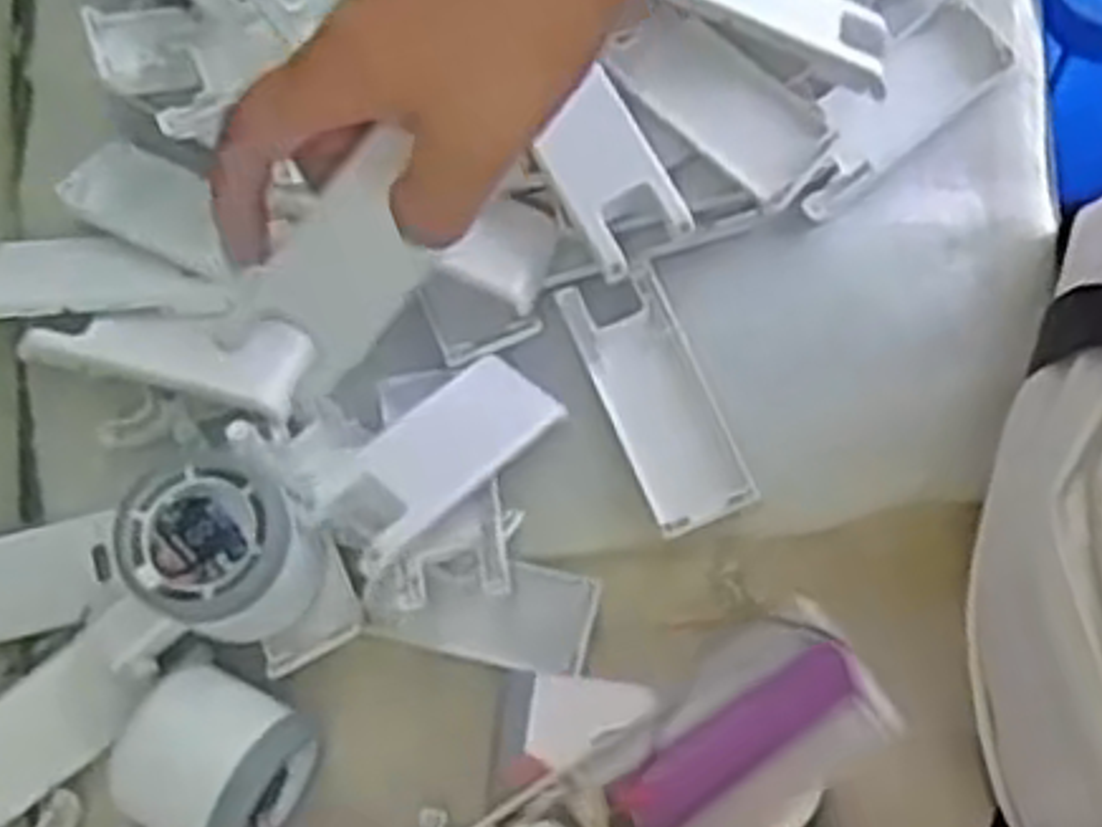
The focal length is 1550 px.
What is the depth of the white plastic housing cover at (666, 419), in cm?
58.3
